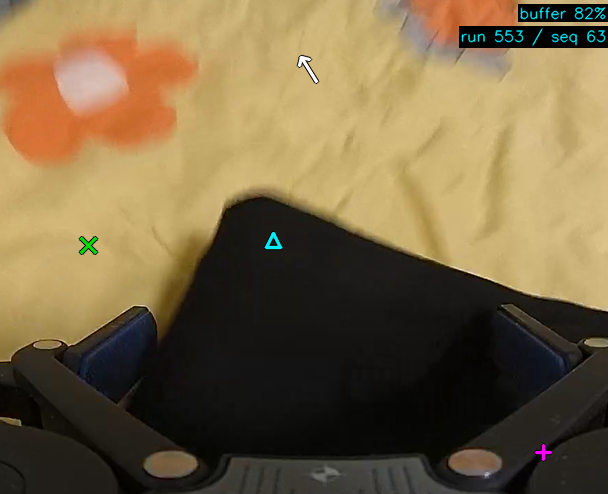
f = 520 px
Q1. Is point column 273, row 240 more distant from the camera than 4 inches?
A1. Yes

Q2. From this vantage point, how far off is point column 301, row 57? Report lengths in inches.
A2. The depth is 10.4 inches.

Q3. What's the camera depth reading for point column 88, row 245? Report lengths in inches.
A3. The camera is 6.9 inches from point column 88, row 245.

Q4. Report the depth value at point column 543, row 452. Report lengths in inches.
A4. Depth: 2.6 inches.

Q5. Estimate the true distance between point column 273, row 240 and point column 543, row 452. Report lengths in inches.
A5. About 4.1 inches apart.

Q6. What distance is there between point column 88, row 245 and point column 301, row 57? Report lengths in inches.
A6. Around 6.0 inches.

